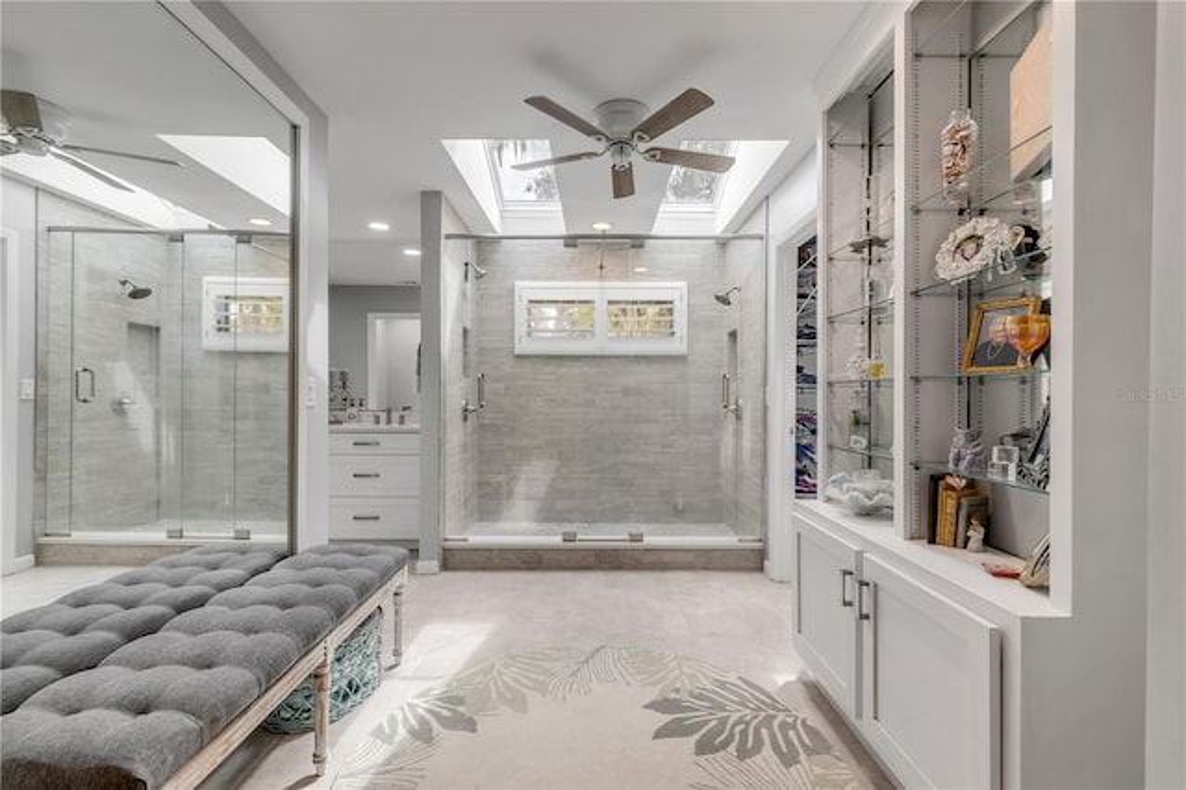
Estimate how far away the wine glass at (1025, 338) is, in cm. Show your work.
Edges: (1030, 312), (1030, 365)
True size ≈ 13.5 cm
Size in the image = 365 − 312 = 53 px
Focal length ≈ 570 px
Distance = focal length × true size / size in the image = 570 × 13.5 / 53 = 145.2 cm
